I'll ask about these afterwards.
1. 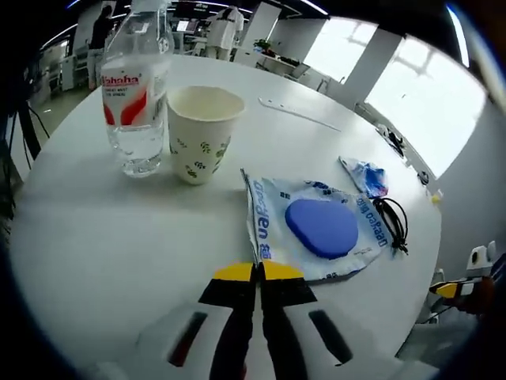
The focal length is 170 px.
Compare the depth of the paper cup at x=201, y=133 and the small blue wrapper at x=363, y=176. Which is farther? Between the small blue wrapper at x=363, y=176 and the paper cup at x=201, y=133, the one that lies farther from the camera is the small blue wrapper.
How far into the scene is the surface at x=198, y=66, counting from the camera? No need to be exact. From where the picture was taken, the surface at x=198, y=66 is about 47 centimeters away.
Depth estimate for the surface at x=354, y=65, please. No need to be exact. The estimated depth of the surface at x=354, y=65 from the camera is 218 centimeters.
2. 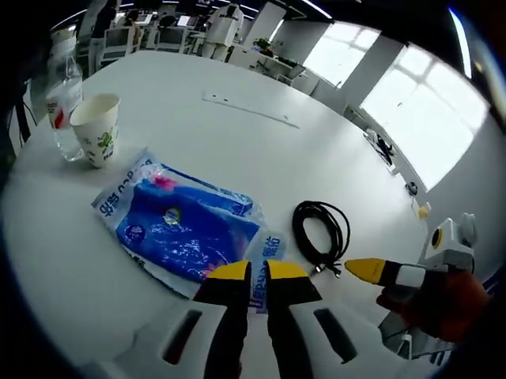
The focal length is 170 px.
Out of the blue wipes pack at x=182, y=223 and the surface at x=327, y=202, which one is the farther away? Of the blue wipes pack at x=182, y=223 and the surface at x=327, y=202, the one farther from the camera is the surface at x=327, y=202.
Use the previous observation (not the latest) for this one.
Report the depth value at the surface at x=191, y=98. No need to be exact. Relative to the camera, the surface at x=191, y=98 sits at a depth of 13 centimeters.
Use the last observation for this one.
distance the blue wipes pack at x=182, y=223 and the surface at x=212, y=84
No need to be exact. distance from the blue wipes pack at x=182, y=223 to the surface at x=212, y=84 is roughly 46 centimeters
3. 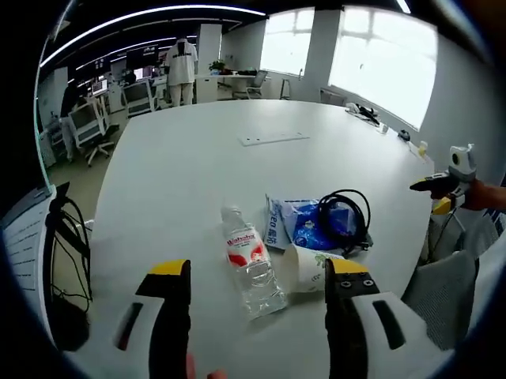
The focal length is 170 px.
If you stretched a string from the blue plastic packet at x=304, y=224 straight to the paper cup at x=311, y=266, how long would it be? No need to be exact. The straight-line distance between the blue plastic packet at x=304, y=224 and the paper cup at x=311, y=266 is 11 centimeters.
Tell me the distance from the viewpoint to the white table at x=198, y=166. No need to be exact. The camera sees the white table at x=198, y=166 at a depth of 40 centimeters.
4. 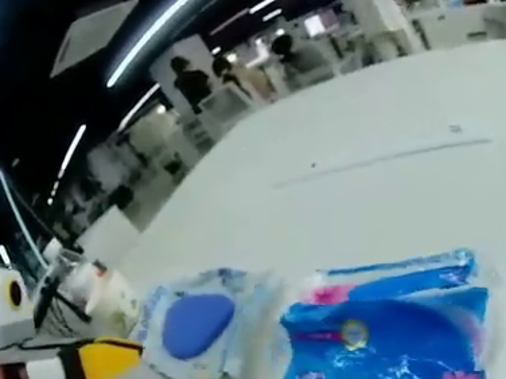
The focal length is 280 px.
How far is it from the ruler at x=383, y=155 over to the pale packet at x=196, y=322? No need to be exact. The pale packet at x=196, y=322 lies at a distance from the ruler at x=383, y=155 of about 28 centimeters.
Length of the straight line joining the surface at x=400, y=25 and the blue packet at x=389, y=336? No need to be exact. distance from the surface at x=400, y=25 to the blue packet at x=389, y=336 is roughly 256 centimeters
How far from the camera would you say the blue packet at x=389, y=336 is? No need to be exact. The blue packet at x=389, y=336 has a depth from the camera of 13 centimeters.
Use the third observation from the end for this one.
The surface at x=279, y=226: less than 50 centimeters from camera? yep
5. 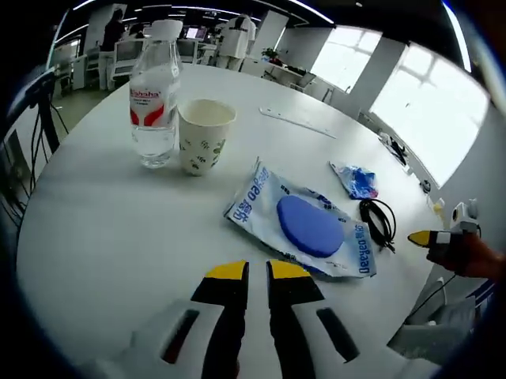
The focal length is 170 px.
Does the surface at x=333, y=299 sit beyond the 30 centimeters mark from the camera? nope
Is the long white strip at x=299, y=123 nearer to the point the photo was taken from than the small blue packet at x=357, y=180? nope
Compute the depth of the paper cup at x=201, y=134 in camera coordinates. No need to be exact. Seen from the camera, the paper cup at x=201, y=134 lies at a depth of 15 centimeters.
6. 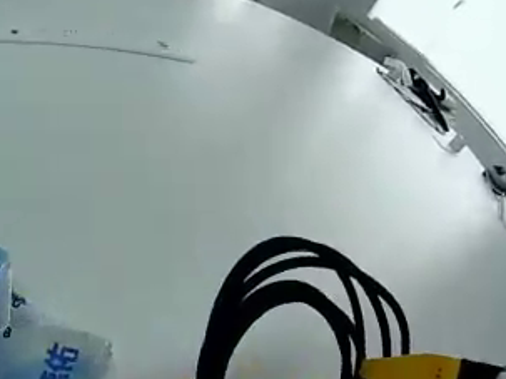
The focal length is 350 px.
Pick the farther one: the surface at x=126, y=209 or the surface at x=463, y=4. Between the surface at x=126, y=209 and the surface at x=463, y=4, the object deeper in the scene is the surface at x=463, y=4.
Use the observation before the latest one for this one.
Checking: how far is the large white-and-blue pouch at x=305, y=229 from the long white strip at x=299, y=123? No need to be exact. Straight-line distance, the large white-and-blue pouch at x=305, y=229 to the long white strip at x=299, y=123: 38 centimeters.
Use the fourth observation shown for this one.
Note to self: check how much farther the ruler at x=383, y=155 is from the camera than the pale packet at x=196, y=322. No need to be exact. Subtracting the depth of the pale packet at x=196, y=322 from that of the ruler at x=383, y=155 gives 6 centimeters.
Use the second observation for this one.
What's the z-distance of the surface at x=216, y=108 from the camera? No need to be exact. Judging by eye, the surface at x=216, y=108 is 35 centimeters from the camera.
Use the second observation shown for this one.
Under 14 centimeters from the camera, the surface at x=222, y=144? nope
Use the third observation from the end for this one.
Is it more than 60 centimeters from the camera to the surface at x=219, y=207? nope
